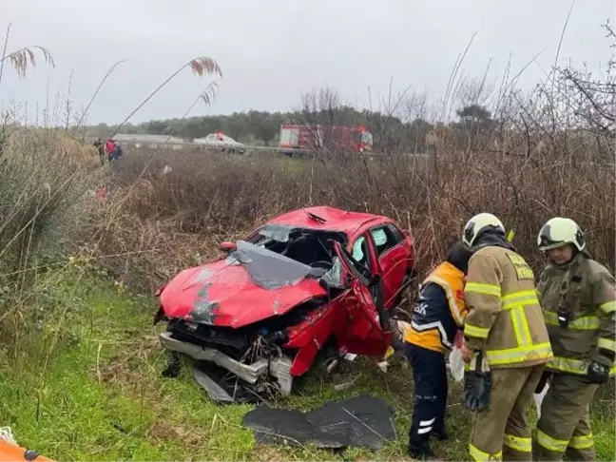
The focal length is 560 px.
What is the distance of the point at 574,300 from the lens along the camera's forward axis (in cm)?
394

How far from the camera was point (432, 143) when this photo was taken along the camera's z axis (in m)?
8.76

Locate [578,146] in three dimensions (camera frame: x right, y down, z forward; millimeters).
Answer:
(3180, -989, 6598)

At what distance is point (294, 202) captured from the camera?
470 inches

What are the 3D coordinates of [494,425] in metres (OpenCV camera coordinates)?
(1.23, 1.27, 3.68)

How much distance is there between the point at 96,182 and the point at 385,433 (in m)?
5.35

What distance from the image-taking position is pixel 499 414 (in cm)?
367

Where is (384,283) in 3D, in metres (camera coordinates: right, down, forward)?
(0.90, 0.62, 6.60)

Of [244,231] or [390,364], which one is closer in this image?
[390,364]

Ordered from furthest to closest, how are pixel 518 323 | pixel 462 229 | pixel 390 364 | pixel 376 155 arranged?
pixel 376 155 > pixel 462 229 > pixel 390 364 > pixel 518 323

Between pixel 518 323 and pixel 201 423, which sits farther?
pixel 201 423

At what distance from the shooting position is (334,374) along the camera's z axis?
5.77 m

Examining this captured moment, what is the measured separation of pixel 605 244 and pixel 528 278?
9.60 ft

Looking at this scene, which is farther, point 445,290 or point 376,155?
point 376,155

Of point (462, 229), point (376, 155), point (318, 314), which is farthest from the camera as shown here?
point (376, 155)

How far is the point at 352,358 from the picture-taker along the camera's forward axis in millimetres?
5973

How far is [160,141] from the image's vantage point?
6.66 meters

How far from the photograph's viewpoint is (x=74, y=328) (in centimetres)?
579

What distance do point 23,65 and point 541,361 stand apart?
172 inches

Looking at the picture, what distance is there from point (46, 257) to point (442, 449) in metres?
4.32

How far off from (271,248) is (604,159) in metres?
3.89

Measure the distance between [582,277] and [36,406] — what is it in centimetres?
406

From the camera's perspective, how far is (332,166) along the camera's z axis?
11555mm
